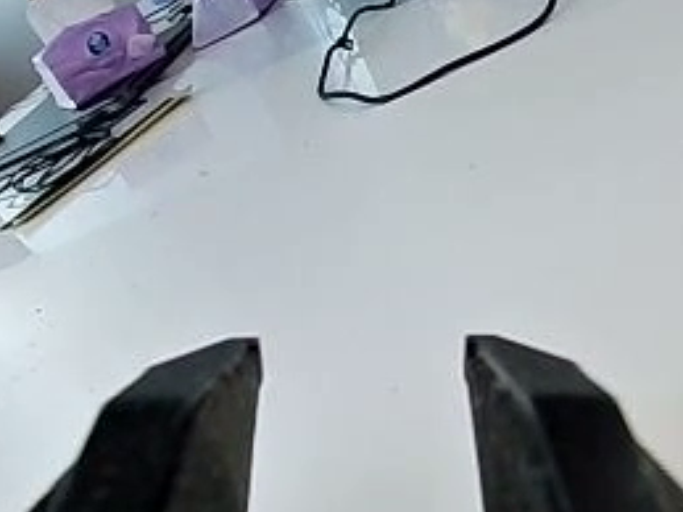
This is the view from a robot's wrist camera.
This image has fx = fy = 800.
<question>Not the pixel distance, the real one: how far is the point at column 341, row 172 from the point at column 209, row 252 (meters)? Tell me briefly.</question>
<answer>Estimated: 0.077 m.</answer>
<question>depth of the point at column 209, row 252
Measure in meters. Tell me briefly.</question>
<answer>Its depth is about 0.403 m.</answer>
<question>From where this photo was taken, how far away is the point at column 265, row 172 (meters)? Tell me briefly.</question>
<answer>0.469 m from the camera.</answer>
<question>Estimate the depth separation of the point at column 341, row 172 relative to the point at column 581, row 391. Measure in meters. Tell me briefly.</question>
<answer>Roughly 0.334 m farther from the camera.</answer>
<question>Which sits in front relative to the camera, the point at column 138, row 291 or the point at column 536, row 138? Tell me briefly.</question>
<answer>It looks like the point at column 536, row 138 is nearer.</answer>
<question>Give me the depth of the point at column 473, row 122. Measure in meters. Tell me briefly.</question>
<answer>0.387 m or so.</answer>
